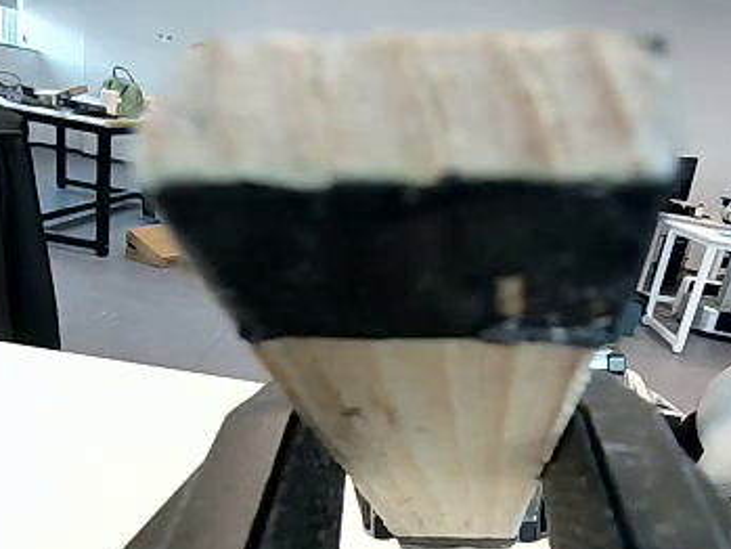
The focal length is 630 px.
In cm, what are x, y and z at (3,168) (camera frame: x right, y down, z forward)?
(-55.4, -15.8, 105.3)

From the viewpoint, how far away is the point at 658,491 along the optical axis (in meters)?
0.06

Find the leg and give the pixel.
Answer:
[415,277]

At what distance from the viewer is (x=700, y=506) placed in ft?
0.19

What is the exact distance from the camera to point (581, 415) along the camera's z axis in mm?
72

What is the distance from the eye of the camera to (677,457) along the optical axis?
0.210 ft

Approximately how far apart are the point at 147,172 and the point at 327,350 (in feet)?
0.07

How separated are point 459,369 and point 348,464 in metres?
0.03

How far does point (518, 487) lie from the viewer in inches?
3.12

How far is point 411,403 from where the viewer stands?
60mm

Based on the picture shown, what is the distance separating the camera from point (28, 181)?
1.10 meters

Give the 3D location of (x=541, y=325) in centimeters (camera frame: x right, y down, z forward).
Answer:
(1.5, 0.4, 5.2)

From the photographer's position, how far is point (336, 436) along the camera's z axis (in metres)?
0.07
